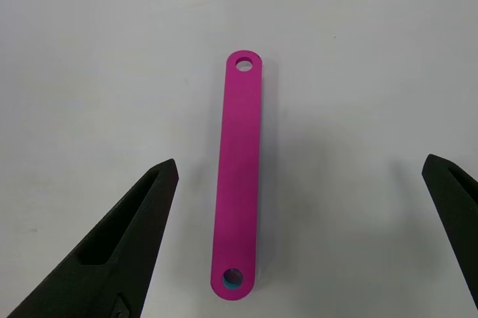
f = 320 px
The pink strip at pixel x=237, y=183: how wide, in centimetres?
1.9 cm
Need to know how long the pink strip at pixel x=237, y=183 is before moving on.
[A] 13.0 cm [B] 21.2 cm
[A] 13.0 cm
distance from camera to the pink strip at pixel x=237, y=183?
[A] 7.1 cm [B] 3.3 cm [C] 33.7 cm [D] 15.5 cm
[D] 15.5 cm
